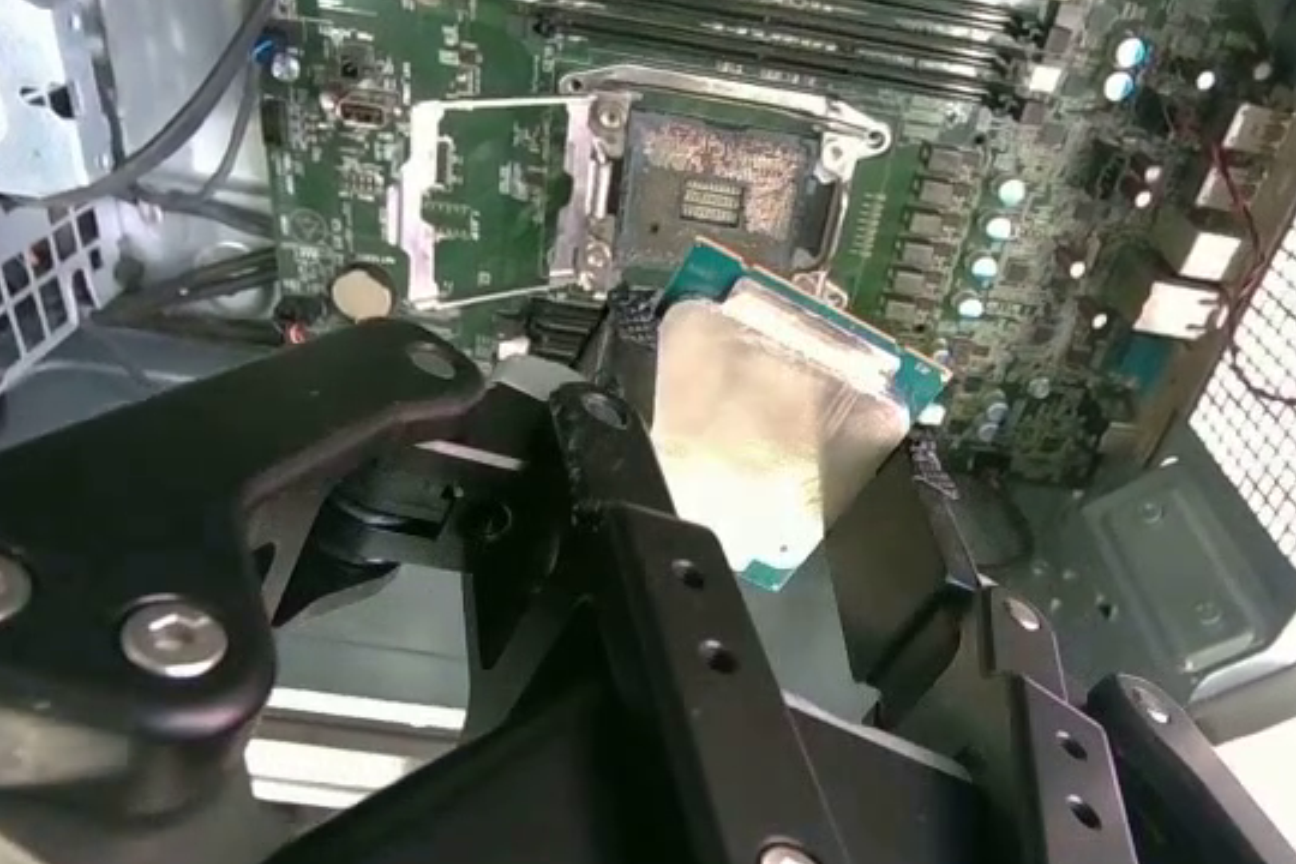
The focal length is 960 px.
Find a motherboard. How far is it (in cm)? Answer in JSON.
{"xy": [925, 106], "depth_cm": 28.9}
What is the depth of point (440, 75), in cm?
28.7
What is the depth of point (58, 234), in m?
0.303
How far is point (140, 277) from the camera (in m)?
0.345
